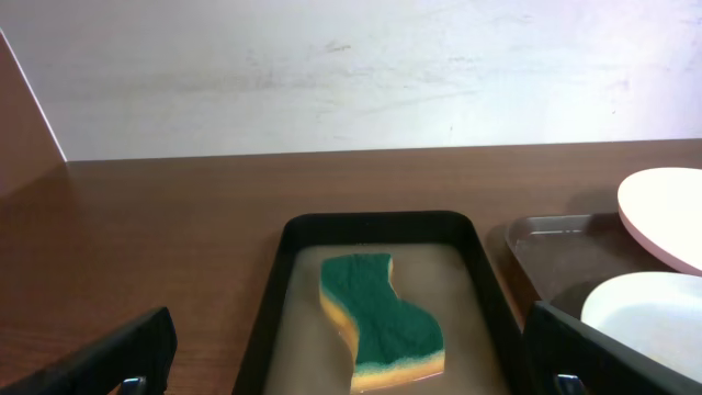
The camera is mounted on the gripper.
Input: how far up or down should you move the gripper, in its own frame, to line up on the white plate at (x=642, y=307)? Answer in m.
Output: Shift 0.143 metres down.
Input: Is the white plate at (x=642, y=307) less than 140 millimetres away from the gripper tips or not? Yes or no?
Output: no
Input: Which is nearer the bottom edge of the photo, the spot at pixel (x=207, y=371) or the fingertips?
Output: The spot at pixel (x=207, y=371) is closer to the bottom edge than the fingertips.
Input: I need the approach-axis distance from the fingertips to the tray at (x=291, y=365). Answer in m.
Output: 0.114 metres ahead.
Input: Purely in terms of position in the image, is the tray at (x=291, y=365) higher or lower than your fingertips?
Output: The tray at (x=291, y=365) is lower in the image.
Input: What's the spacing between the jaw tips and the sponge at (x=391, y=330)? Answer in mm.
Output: About 175 millimetres.
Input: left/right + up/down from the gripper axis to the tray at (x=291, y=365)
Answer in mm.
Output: The gripper should go 45 millimetres to the left and 159 millimetres down.
